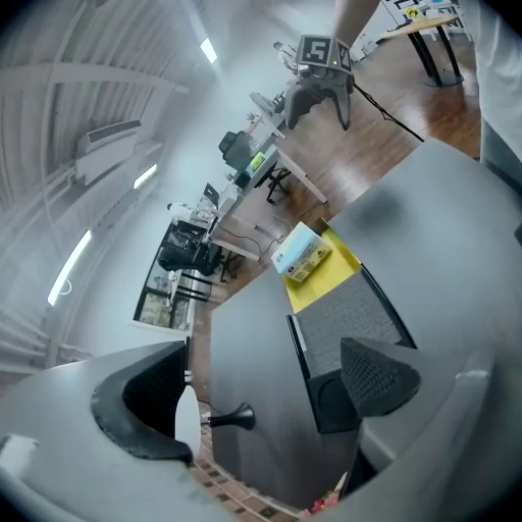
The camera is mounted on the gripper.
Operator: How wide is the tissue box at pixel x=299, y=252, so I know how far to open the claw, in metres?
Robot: 0.13 m.
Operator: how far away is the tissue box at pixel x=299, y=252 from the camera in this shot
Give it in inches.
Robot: 14 in.
